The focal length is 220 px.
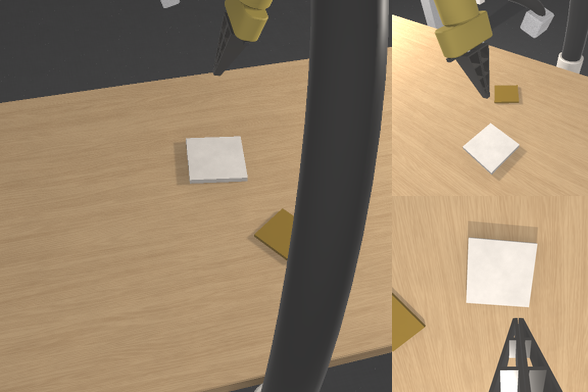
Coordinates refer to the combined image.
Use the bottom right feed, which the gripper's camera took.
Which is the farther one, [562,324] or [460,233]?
[562,324]

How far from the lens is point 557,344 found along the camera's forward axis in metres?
0.399

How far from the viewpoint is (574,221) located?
328mm

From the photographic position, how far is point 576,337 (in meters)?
0.393

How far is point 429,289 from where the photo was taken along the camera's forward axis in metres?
0.370

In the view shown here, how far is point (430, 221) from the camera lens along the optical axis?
335 millimetres

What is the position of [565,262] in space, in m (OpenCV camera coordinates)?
(0.122, -0.051, 0.349)

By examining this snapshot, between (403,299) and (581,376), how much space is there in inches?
14.21

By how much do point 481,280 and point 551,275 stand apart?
11.5cm

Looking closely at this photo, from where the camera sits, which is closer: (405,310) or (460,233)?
(460,233)

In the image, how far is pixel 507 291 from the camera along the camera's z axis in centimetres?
35.8

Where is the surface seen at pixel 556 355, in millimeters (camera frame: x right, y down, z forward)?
(124, 115, 406)

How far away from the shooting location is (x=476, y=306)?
37.8 centimetres

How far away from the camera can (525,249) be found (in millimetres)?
335

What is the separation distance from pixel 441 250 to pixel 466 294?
0.079 meters

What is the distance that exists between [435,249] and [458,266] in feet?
0.143
